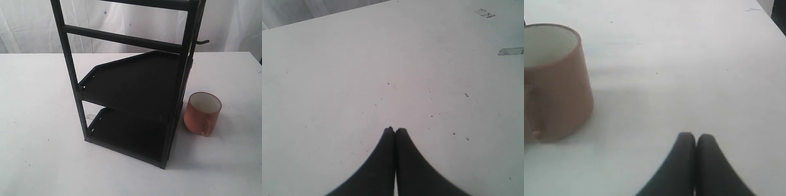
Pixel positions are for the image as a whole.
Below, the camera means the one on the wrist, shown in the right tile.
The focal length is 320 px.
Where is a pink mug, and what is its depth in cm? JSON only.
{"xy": [542, 81], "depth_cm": 28.5}
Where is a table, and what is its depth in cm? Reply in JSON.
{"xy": [703, 46], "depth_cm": 50.9}
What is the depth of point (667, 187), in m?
0.079
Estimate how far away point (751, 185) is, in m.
0.302
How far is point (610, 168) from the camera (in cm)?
31.0
